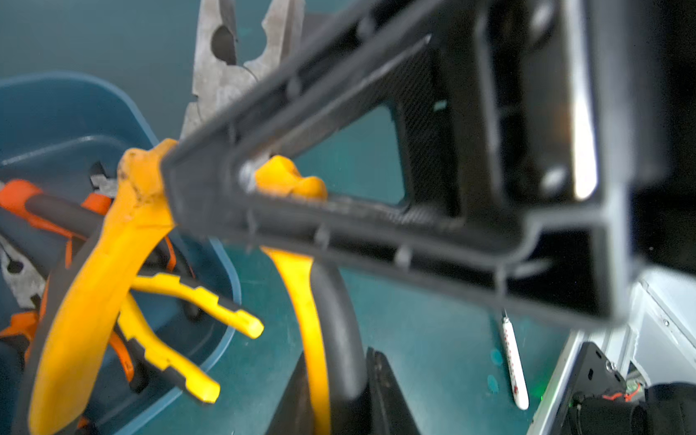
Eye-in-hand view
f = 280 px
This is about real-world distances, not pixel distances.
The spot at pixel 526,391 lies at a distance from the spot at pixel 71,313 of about 425 millimetres.
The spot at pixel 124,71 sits 297 millimetres from the camera.
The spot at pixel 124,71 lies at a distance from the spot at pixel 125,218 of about 318 millimetres.
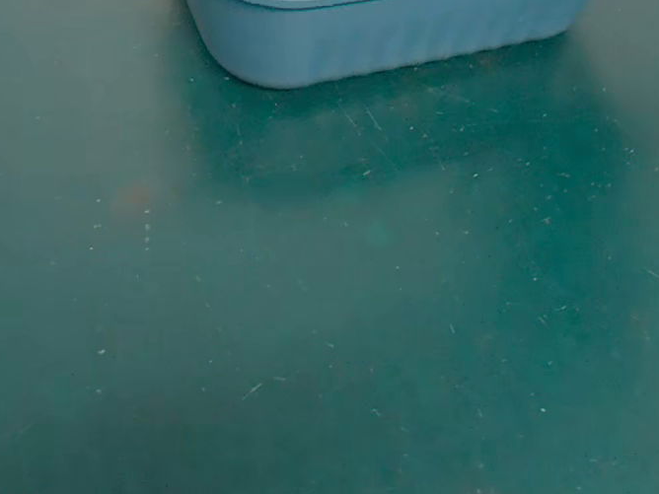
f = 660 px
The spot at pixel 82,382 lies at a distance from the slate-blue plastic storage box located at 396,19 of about 201 millimetres.
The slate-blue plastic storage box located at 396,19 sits 312 millimetres from the camera.
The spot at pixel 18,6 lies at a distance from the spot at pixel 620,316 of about 326 millimetres.
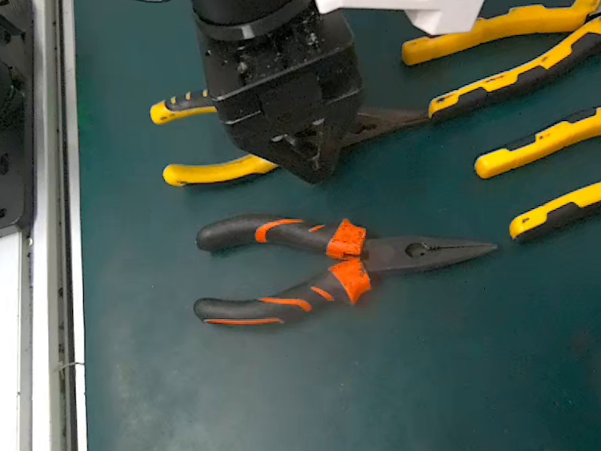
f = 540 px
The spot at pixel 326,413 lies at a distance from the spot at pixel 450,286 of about 93 millimetres.
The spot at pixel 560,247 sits 305 millimetres from the camera.
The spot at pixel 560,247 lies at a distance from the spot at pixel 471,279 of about 51 millimetres.
